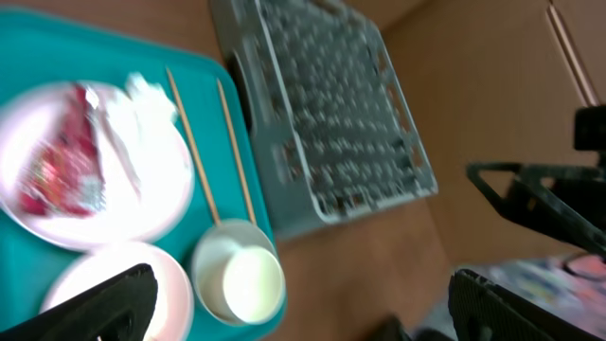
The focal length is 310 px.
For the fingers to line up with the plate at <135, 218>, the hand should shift 18.7 cm to the left.
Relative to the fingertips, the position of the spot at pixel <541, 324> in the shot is lower.
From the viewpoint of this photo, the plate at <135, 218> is 34.1 cm away.
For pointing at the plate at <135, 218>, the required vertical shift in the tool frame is down.
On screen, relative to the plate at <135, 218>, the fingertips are lower.
